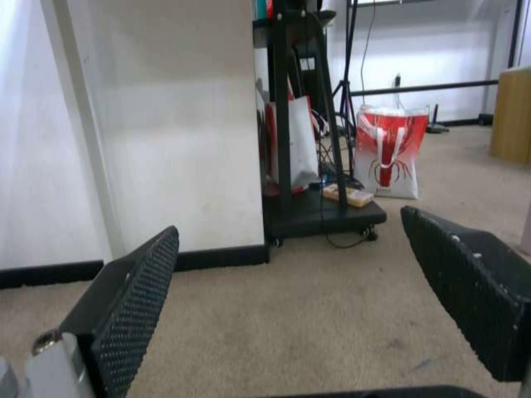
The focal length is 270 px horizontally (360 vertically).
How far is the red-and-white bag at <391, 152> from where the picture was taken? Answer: 47.4 in
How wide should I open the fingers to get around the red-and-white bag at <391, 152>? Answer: 10.5 in
